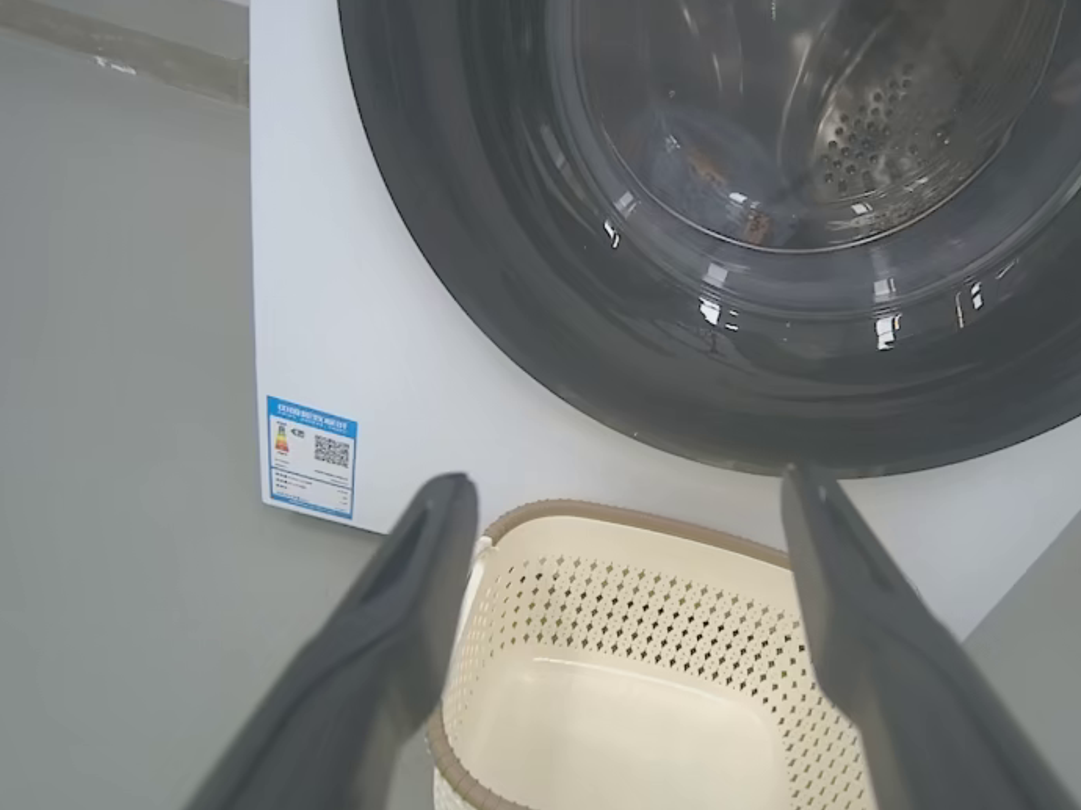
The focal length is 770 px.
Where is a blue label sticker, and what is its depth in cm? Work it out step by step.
Pixel: (312, 439)
Opposite edges: (269, 455), (355, 461)
Size in the image = √((355 - 269)² + (461 - 455)²) = 86 px
True size ≈ 6.4 cm
Distance = focal length × true size / size in the image = 770 × 6.4 / 86 = 57.3 cm
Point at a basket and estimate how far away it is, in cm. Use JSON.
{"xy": [654, 796], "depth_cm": 50.4}
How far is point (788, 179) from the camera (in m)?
0.424
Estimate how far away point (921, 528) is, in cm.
53.6
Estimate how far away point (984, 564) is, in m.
0.552
